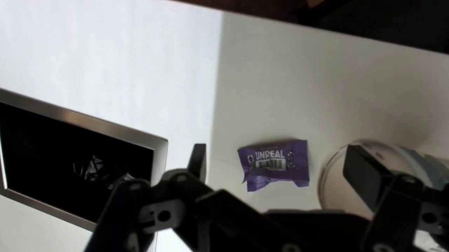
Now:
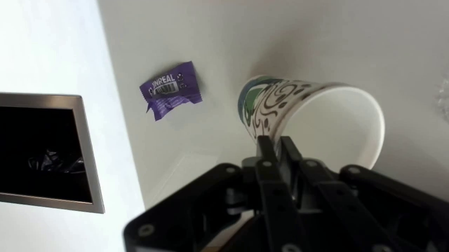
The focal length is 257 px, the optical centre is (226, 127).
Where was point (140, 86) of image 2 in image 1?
[238, 150]
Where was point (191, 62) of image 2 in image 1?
[305, 141]
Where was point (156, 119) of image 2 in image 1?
[249, 189]
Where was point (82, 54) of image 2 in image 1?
[183, 100]
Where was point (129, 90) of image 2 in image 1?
[224, 148]
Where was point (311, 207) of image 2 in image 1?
on the gripper
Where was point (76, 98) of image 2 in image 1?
[162, 141]
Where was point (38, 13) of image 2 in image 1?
[148, 49]
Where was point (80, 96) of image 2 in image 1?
[166, 140]
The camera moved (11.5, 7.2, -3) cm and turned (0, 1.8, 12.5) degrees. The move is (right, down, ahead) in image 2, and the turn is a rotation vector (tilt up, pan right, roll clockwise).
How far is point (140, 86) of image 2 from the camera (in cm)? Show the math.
In image 1: (238, 150)
Lens distortion: small
With the camera's turn undone = (238, 150) rotated by (0, -1.8, -12.5) degrees = (235, 148)
Shift in x = 235 - 140 = 95 px
Pixels from centre = 235 - 226 = 9 px
Depth = (focal length * move right - pixels from centre * move ahead) / shift = (257 * 11.5 - 9 * (-3)) / 95 = (2955.5 - (-27)) / 95 = 2982.5 / 95 = 31.4 cm
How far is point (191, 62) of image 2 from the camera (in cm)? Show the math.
In image 1: (305, 141)
Lens distortion: small
With the camera's turn undone = (305, 141) rotated by (0, -1.8, -12.5) degrees = (297, 124)
Shift in x = 297 - 191 = 106 px
Pixels from centre = 297 - 226 = 71 px
Depth = (focal length * move right - pixels from centre * move ahead) / shift = (257 * 11.5 - 71 * (-3)) / 106 = (2955.5 - (-213)) / 106 = 3168.5 / 106 = 29.9 cm
